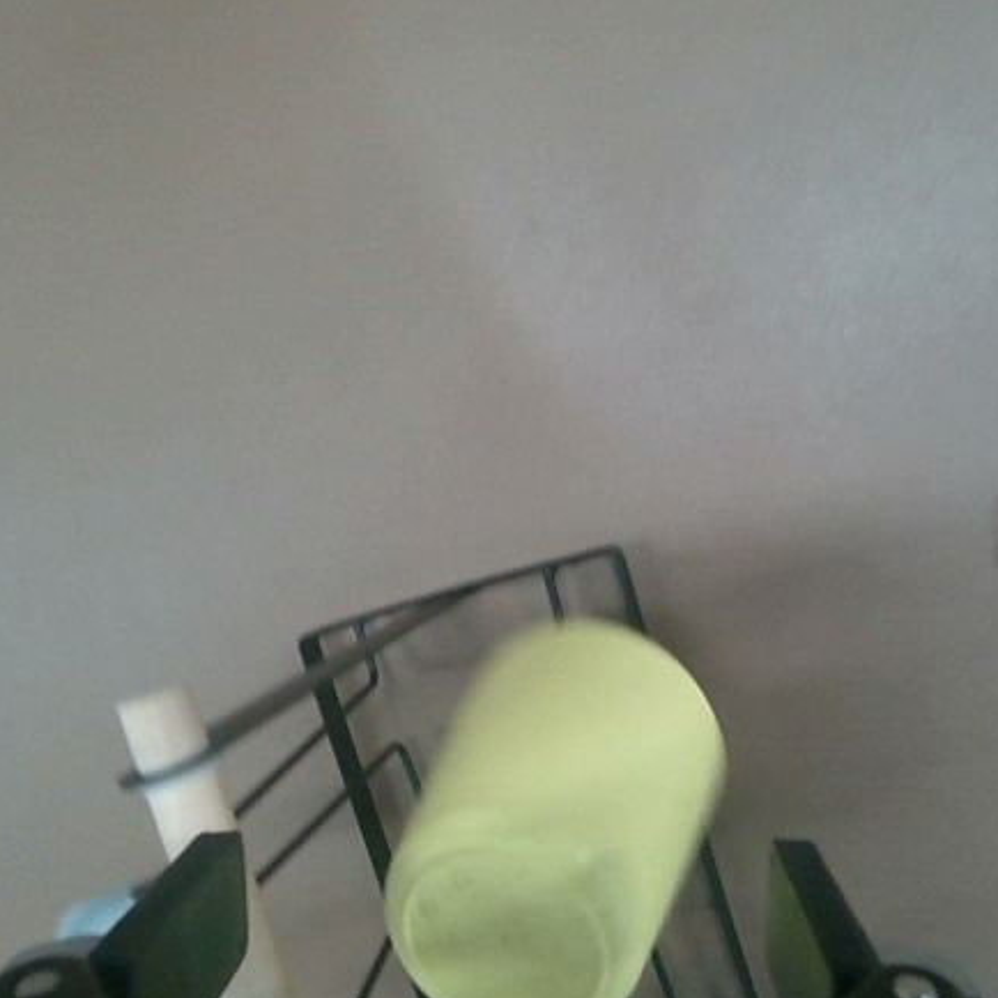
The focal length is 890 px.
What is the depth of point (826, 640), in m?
0.313
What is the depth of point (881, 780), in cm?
31.5
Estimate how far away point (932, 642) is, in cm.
30.5
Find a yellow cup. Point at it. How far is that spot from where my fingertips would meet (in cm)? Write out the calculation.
Where the fingertips would meet: at (515, 858), depth: about 16.4 cm
Yellow cup: at (559, 819), depth: about 18.5 cm
Forward = object depth - fingertip depth = 18.5 - 16.4 = 2.1 cm
Right of the fingertips: about 0.8 cm
Down from the fingertips: about 0.0 cm
Distance = sqrt(forward^2 + right^2 + down^2) = sqrt(2.1^2 + 0.8^2 + 0.0^2) = 2.2 cm
